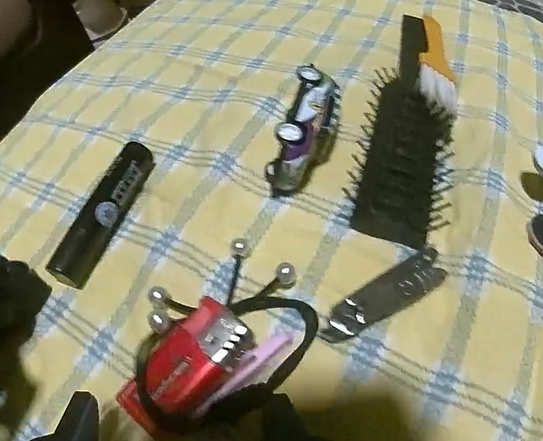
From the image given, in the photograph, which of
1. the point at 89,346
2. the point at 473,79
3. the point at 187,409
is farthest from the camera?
the point at 473,79

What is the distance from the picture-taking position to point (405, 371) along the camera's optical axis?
0.400 ft

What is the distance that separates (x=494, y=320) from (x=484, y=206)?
2.00 inches

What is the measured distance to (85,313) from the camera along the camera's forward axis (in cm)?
14.6

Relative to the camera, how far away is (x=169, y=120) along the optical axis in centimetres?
21.1

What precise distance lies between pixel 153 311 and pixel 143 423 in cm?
4.1

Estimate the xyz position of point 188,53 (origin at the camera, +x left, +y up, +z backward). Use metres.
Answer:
(0.050, 0.113, -0.256)

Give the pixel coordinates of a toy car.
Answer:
(304,133)

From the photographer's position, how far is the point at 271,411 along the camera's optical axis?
0.095m

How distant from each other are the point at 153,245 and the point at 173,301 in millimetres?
30

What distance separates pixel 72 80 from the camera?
0.261 metres

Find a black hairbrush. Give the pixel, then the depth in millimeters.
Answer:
(400,161), 170 millimeters

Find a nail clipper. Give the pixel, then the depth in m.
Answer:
(384,295), 0.137 m

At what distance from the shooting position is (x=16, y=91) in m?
0.621

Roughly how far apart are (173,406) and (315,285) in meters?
0.064

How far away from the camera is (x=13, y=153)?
0.217m

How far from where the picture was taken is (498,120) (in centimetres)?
19.0

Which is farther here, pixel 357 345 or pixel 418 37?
pixel 418 37

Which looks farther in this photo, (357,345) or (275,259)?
(275,259)

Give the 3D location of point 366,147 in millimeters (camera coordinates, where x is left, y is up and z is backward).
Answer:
(-44, 34, -183)
